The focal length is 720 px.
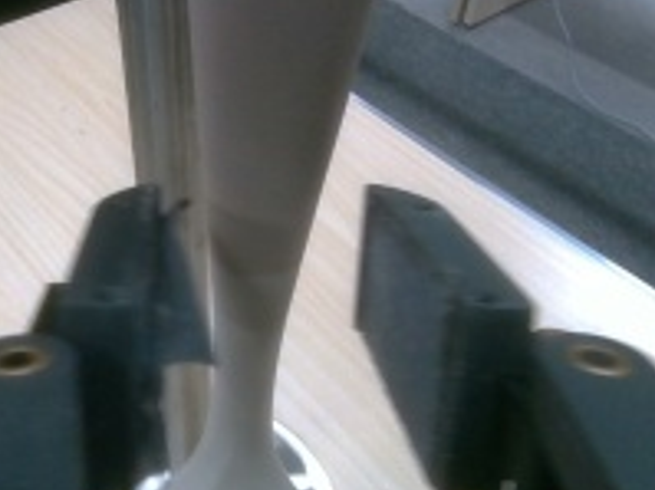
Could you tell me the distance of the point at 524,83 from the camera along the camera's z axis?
1803 millimetres

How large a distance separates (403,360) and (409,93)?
1704mm

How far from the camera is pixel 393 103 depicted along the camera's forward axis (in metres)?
1.718

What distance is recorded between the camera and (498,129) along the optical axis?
1.686 m

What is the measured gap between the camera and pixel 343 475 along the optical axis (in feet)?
1.287

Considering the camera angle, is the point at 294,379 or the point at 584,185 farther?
the point at 584,185

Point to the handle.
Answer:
(291, 47)

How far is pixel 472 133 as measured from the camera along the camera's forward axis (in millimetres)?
1674

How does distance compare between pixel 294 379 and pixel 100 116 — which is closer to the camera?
pixel 294 379

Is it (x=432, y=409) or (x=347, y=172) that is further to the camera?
(x=347, y=172)

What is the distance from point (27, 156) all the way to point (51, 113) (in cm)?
5.4

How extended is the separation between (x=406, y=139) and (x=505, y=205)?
92 mm

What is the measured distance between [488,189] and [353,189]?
10.0cm

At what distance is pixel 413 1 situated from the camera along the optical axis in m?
2.000

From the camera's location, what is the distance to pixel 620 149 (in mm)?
1676

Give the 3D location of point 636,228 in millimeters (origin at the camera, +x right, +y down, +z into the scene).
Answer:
(592, -37, 1525)

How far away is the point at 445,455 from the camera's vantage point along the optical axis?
0.085 metres

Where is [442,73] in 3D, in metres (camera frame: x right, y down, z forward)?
(0.276, -0.422, 1.806)
